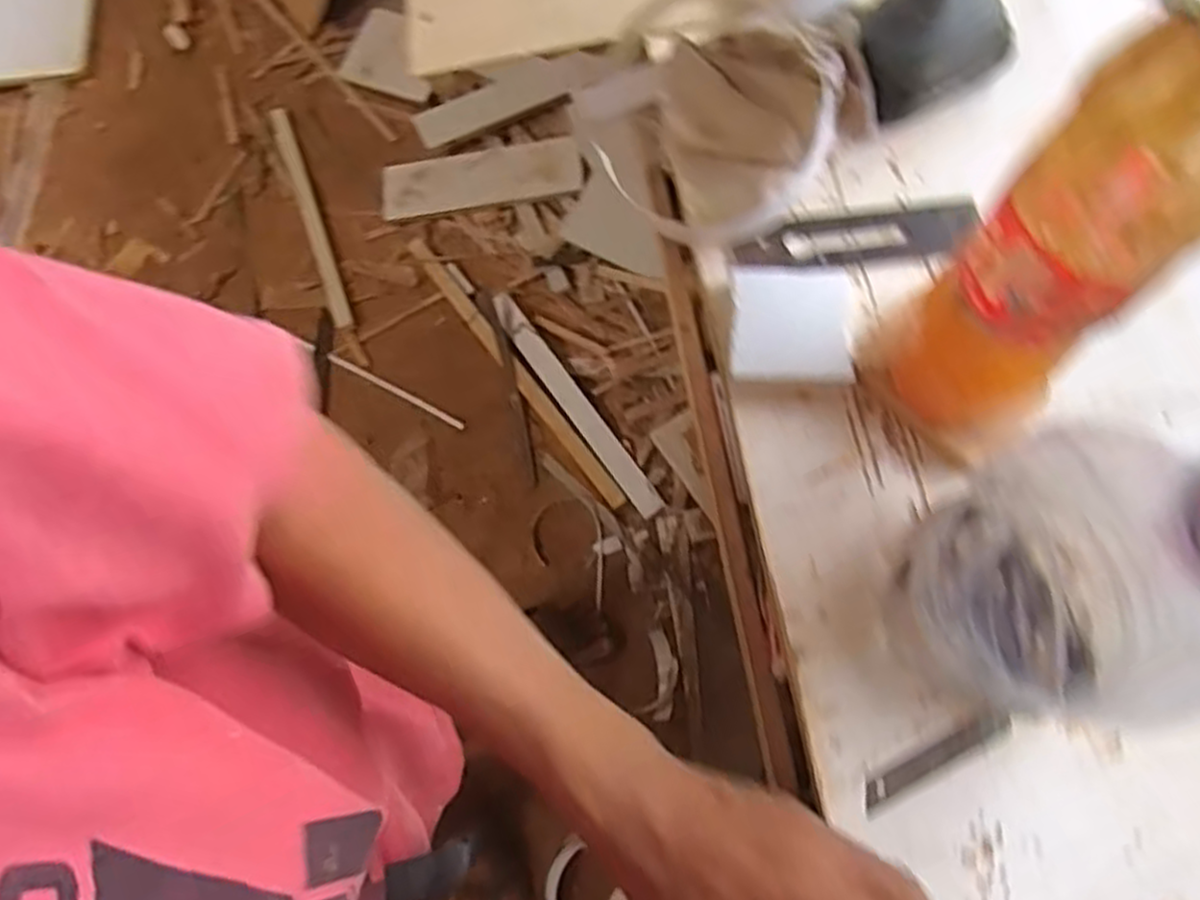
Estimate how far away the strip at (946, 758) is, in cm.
43.5
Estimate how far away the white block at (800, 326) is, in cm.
51.2
